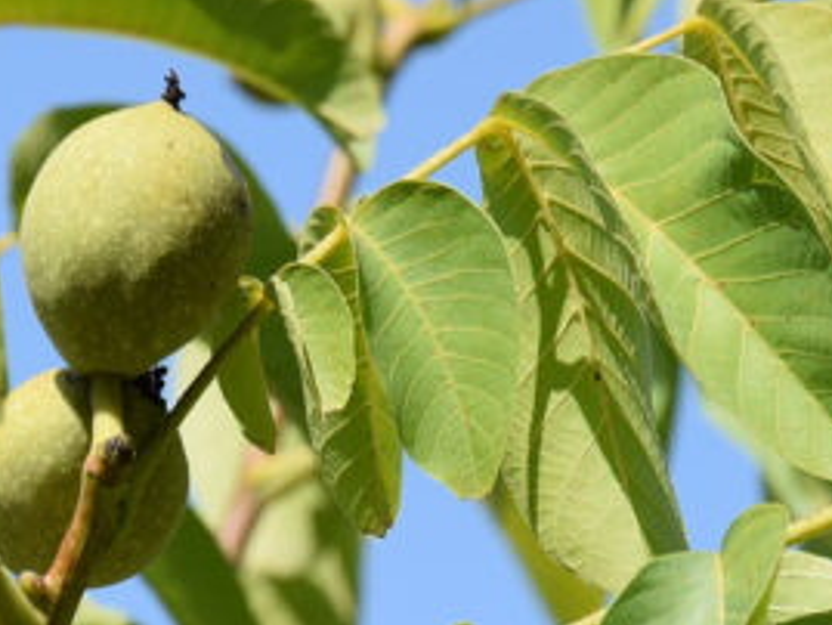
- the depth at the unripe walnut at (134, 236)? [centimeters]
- 67.5 cm
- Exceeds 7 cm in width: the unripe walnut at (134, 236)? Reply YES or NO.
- NO
